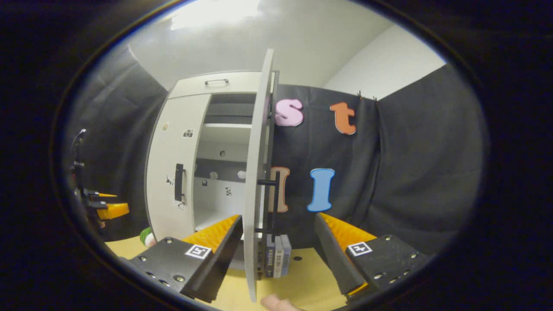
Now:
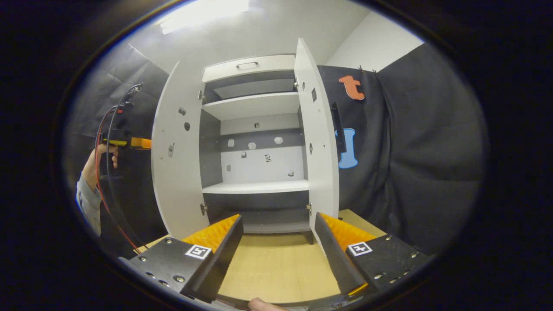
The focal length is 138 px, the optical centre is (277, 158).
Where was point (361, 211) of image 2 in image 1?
hidden
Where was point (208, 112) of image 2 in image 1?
hidden
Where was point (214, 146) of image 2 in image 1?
hidden
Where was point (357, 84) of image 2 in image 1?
[350, 113]
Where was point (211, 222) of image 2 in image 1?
hidden
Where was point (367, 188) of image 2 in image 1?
hidden
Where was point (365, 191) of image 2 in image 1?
hidden
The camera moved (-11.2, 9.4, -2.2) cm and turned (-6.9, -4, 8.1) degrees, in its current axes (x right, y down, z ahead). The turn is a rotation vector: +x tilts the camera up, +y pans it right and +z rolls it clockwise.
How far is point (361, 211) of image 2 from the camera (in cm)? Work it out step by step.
Same point in image 1: hidden, so can't triangulate
Depth by eye ≈ 82.2 cm
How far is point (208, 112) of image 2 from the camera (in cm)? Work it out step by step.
Same point in image 1: hidden, so can't triangulate
Depth by eye ≈ 59.9 cm
